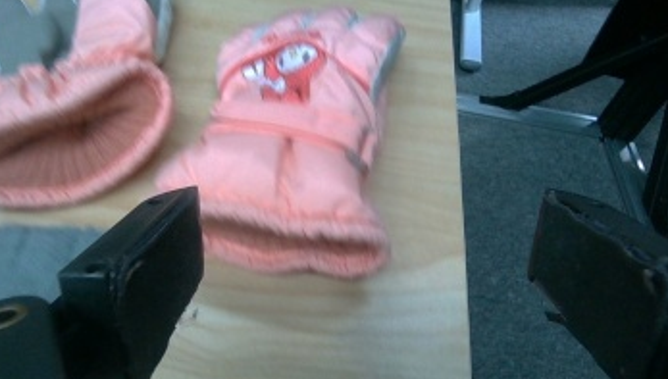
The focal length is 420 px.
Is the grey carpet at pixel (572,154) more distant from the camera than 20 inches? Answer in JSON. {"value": true}
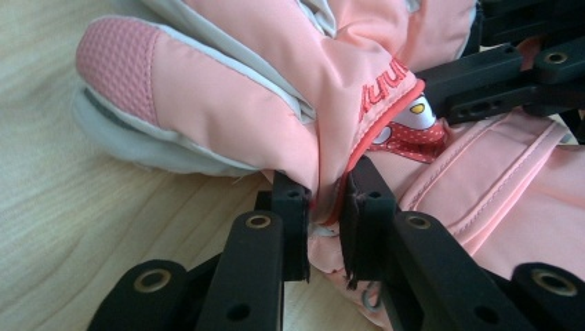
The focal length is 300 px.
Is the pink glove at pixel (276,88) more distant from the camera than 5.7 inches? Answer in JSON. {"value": false}
